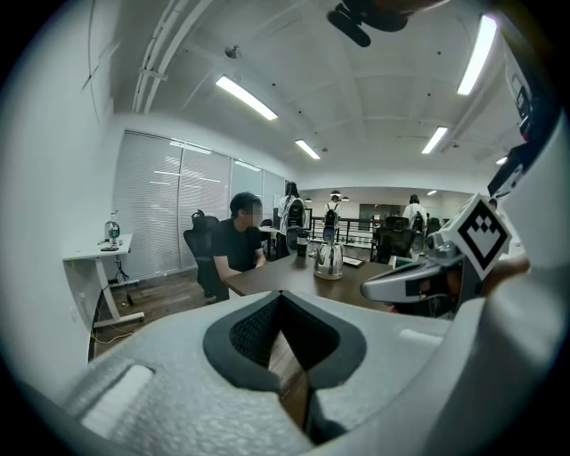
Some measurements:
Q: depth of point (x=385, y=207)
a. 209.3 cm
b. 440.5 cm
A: b. 440.5 cm
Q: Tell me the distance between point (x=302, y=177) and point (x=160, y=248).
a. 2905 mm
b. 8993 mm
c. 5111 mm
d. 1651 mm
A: c. 5111 mm
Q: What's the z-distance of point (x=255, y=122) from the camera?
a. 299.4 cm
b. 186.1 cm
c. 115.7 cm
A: a. 299.4 cm
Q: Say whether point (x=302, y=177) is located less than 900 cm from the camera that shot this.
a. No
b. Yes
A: b. Yes
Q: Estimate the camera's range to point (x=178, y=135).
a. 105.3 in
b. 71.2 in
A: b. 71.2 in
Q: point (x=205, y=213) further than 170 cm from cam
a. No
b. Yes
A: b. Yes
